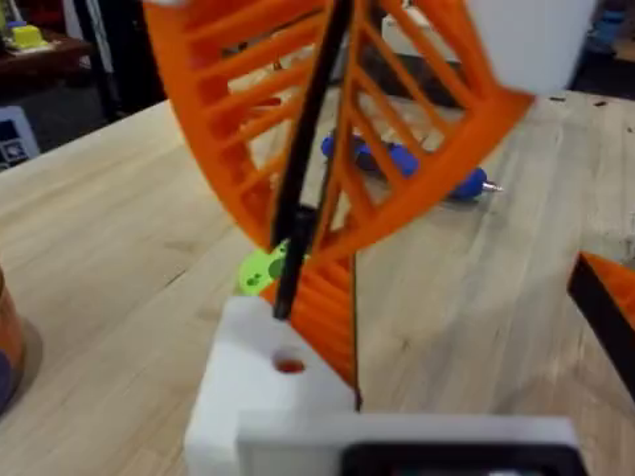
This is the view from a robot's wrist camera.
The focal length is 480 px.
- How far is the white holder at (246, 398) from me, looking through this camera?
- 10.1cm
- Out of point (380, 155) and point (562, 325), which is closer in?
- point (380, 155)
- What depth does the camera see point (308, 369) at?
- 11.0cm
